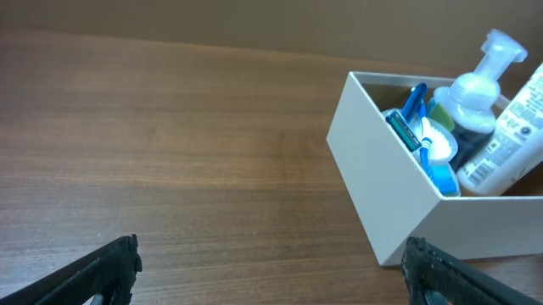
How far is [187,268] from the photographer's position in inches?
9.01

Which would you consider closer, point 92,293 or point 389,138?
point 92,293

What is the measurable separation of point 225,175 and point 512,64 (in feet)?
2.561

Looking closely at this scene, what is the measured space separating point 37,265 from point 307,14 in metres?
0.553

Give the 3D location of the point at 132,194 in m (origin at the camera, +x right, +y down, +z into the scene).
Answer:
(-0.141, 0.041, 0.276)

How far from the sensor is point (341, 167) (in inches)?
13.18

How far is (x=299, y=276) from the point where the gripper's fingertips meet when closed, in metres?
0.161

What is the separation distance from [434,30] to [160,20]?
0.571m

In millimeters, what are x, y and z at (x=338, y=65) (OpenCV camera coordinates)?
(135, -183, 573)

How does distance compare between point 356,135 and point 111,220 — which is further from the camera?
point 356,135

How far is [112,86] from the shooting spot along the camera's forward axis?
410 millimetres

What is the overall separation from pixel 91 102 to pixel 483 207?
1.483ft

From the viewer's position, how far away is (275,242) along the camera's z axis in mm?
258

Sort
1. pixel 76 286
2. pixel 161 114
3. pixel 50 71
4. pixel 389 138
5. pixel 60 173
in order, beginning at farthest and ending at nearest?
pixel 50 71, pixel 161 114, pixel 60 173, pixel 389 138, pixel 76 286

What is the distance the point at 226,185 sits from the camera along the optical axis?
0.985ft

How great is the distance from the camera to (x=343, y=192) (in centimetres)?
31.4

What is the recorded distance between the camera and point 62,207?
25.4 centimetres

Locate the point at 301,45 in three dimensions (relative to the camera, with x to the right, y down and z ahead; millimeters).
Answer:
(61, -231, 586)

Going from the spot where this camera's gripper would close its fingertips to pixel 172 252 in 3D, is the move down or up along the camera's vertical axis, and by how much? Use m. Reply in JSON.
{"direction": "down", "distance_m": 0.053}

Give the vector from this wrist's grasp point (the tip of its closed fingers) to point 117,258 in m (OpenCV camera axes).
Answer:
(-0.047, -0.001, -0.012)

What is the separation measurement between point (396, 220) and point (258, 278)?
0.125 metres

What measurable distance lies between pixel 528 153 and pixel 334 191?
0.602 feet

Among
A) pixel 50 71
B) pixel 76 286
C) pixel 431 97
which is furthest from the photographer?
pixel 50 71

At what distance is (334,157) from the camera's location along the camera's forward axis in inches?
13.97

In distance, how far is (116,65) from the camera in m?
0.457

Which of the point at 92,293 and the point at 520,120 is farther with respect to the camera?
the point at 520,120

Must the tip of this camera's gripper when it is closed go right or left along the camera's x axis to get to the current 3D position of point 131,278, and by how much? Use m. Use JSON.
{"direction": "left", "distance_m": 0.047}
